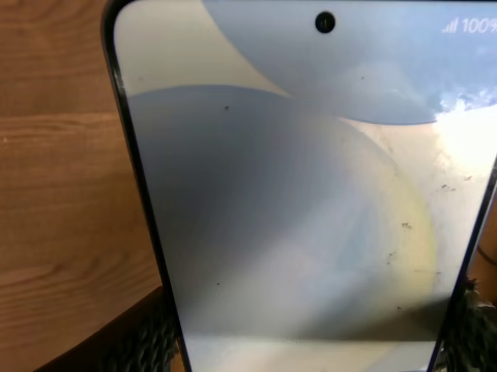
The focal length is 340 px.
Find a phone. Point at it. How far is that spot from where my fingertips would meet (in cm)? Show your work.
Where the fingertips would meet: at (295, 305), depth: about 9.5 cm
Phone: at (322, 113), depth: about 6.4 cm
Ahead = object depth - fingertip depth = 6.4 - 9.5 = -3.1 cm
Right of the fingertips: about 0.5 cm
Down from the fingertips: about -4.8 cm
Straight-line distance = sqrt(ahead^2 + right^2 + down^2) = sqrt((-3.1)^2 + 0.5^2 + (-4.8)^2) = 5.7 cm
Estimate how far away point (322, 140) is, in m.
0.07
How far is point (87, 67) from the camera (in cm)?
36.1
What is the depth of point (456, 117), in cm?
6.3
